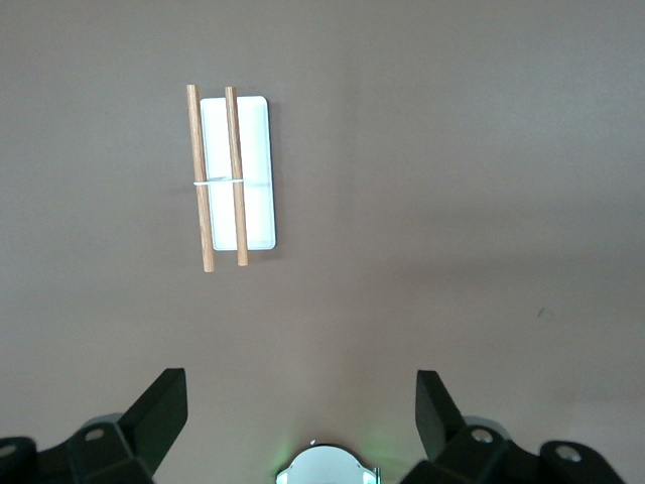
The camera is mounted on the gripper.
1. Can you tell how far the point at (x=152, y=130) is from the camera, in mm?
622mm.
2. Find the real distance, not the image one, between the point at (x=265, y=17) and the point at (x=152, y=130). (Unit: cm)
25cm.
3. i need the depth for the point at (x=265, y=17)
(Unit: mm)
582mm.
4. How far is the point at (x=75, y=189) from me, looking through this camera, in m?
0.65m.
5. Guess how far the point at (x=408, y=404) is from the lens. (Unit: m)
0.71m.
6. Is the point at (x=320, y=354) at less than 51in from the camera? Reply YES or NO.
YES.
